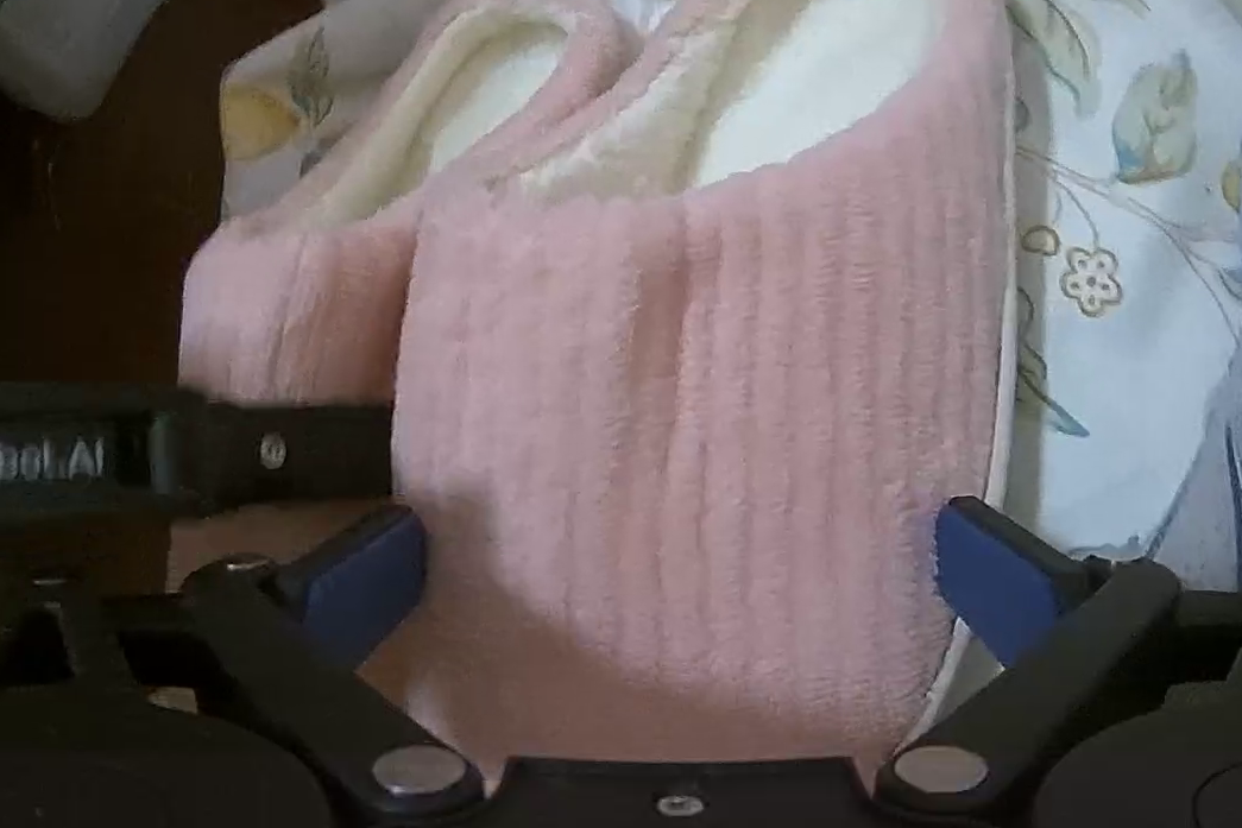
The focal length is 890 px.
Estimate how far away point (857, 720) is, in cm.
12.6
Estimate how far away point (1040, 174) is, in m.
0.20
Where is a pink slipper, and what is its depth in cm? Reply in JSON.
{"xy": [700, 348], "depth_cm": 13.7}
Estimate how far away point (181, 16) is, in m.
0.40
